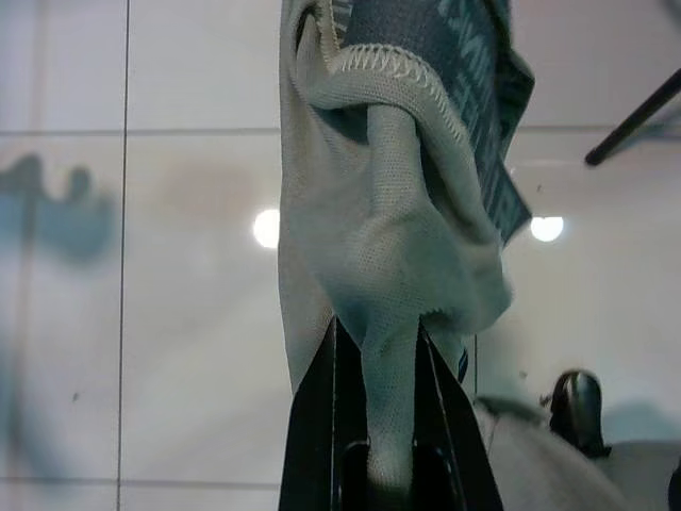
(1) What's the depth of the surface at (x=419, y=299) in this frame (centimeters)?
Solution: 8.0 centimeters
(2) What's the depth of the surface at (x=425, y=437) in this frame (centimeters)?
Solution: 6.9 centimeters
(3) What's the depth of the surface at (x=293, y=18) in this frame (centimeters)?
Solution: 12.7 centimeters
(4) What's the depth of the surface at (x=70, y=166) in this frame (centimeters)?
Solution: 81.9 centimeters
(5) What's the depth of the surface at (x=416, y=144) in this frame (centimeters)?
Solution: 8.4 centimeters
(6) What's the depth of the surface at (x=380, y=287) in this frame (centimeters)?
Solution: 7.2 centimeters
